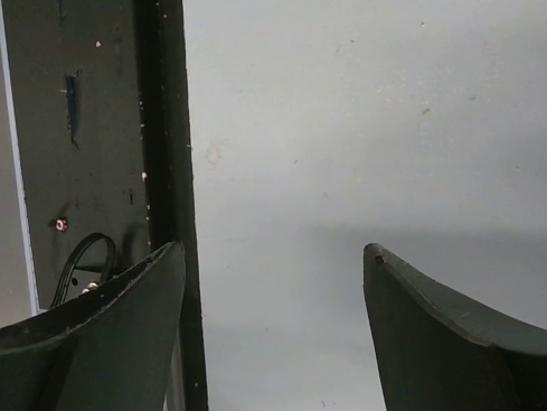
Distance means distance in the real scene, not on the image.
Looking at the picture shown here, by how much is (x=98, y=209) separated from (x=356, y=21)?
205 mm

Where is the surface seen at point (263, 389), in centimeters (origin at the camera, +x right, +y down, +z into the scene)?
(-0.6, 11.2, 26.8)

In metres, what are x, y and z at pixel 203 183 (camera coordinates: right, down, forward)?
(-0.042, -0.013, 0.264)

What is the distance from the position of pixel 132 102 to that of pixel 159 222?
79 millimetres

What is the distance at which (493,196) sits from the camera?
196 millimetres

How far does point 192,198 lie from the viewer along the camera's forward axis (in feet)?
0.894

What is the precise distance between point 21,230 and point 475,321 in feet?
1.144

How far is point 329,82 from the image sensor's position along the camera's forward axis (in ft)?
0.727

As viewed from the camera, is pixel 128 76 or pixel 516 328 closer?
pixel 516 328

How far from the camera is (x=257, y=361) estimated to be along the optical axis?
0.873 feet

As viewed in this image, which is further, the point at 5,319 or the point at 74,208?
the point at 5,319

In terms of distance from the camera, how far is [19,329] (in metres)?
0.079

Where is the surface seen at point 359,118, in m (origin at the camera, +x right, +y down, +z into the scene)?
(0.043, -0.043, 0.218)

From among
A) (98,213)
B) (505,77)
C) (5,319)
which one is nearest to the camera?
(505,77)

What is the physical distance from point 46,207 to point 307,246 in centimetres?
20.3

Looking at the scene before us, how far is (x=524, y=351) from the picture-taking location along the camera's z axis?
6.0cm

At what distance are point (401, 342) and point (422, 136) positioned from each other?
0.417 ft

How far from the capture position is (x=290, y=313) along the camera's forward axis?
251mm

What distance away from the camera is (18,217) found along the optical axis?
0.340 metres

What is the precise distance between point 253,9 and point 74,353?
0.210 m

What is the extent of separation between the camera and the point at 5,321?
14.51 inches

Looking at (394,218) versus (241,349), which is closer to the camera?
(394,218)

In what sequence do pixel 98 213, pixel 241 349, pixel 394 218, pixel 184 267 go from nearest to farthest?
pixel 184 267, pixel 394 218, pixel 241 349, pixel 98 213
